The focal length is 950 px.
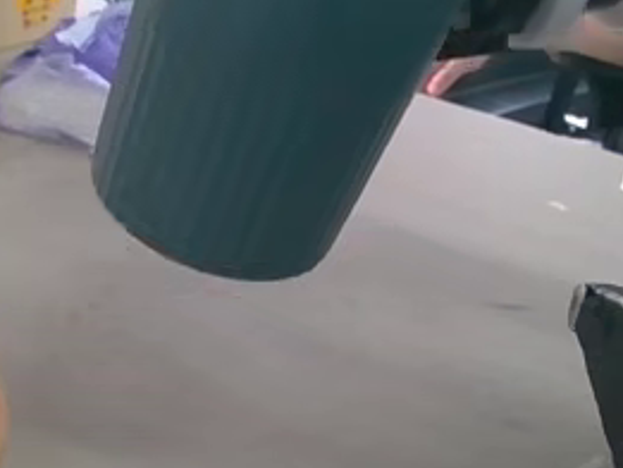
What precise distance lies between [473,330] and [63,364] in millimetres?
187

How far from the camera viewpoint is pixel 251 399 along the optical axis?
1.155ft

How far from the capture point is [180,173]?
250mm

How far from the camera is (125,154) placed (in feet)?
0.855

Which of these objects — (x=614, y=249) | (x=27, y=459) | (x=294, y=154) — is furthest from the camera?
(x=614, y=249)

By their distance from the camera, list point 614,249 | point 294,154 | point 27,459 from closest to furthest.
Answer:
point 294,154, point 27,459, point 614,249

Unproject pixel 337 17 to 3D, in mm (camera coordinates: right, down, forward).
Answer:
(5, -50, 224)

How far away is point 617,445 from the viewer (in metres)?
0.101

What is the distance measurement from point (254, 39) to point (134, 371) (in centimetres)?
16.5

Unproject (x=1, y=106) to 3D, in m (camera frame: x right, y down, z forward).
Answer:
(-0.168, -0.070, 0.495)

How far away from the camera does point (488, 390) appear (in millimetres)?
394

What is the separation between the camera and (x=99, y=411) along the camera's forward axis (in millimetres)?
322

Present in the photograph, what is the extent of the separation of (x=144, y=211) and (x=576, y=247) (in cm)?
34.5

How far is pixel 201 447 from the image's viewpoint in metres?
0.319

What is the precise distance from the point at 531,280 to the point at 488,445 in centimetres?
15.2

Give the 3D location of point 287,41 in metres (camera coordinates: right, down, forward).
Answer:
(-0.006, -0.045, 0.226)

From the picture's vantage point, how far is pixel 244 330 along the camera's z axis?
39.3cm

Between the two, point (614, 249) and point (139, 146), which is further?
point (614, 249)

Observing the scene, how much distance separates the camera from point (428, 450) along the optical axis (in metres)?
0.350

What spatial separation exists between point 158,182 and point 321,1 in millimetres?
68

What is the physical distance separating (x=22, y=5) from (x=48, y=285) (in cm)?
28.5

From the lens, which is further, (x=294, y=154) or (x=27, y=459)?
(x=27, y=459)
